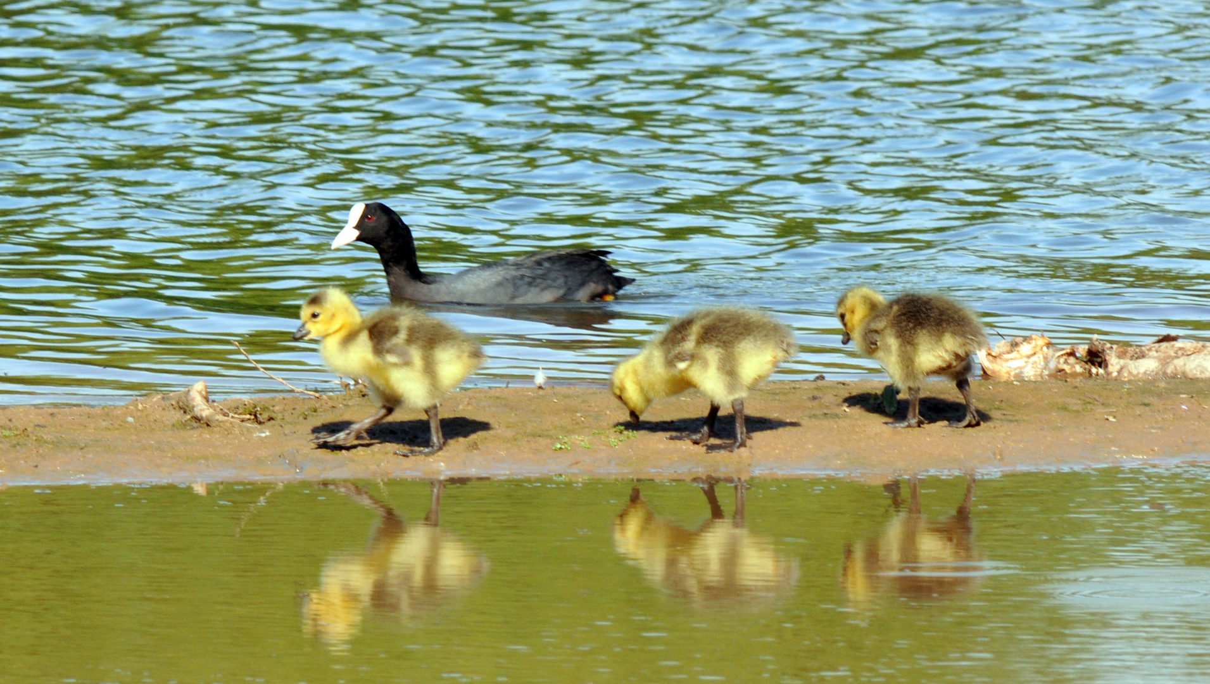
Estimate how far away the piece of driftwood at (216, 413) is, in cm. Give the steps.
Edge pixels: (195, 383), (250, 420)
Physical size ≈ 34.0 cm
Apparent size = √((250 - 195)² + (420 - 383)²) = 66 px
Focal length ≈ 3180 px
Distance = focal length × physical size / apparent size = 3180 × 34.0 / 66 = 1638.2 cm
